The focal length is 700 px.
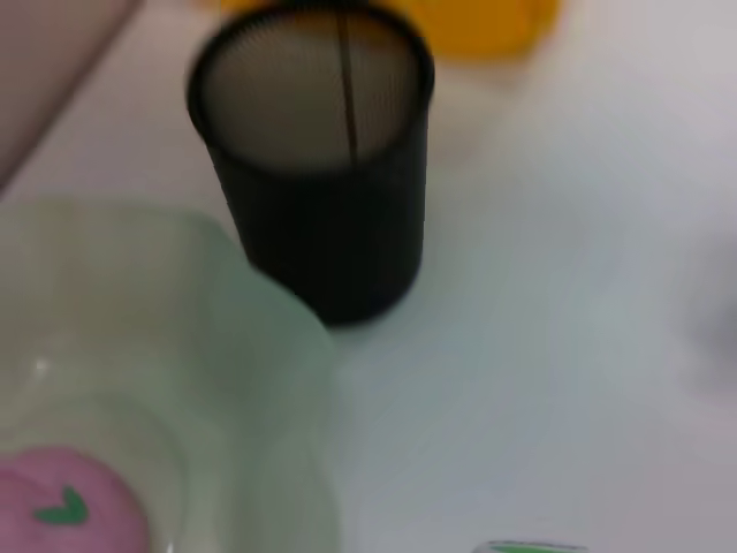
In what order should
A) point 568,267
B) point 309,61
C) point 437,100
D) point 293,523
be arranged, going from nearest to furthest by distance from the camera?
point 293,523
point 309,61
point 568,267
point 437,100

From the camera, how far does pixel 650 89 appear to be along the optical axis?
1.163 feet

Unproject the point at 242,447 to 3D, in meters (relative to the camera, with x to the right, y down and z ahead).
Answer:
(-0.045, 0.064, 0.267)

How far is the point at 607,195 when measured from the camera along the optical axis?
0.326 meters

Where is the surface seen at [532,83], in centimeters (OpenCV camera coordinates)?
(8.7, -10.0, 36.1)

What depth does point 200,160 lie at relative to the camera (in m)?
0.352

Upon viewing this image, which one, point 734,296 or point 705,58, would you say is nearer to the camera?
point 734,296

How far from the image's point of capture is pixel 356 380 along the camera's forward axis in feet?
0.951

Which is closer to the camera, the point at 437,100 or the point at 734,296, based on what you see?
the point at 734,296

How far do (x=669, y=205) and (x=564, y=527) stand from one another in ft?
0.506

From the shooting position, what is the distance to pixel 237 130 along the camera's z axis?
0.266m

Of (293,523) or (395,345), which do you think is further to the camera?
(395,345)

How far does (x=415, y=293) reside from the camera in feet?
1.010

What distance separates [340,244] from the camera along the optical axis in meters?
0.251

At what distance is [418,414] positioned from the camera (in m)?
0.281

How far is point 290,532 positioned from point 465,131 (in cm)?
20.8

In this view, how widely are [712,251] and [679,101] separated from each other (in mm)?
86

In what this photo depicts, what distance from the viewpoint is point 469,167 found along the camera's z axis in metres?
0.339

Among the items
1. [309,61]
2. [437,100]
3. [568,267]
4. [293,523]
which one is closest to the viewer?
[293,523]

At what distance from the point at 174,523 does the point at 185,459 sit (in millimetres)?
24

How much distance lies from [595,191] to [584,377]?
0.093 m

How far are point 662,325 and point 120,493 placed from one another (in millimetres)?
221

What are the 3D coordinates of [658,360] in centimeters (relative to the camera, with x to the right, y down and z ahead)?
(12.0, 3.3, 28.6)
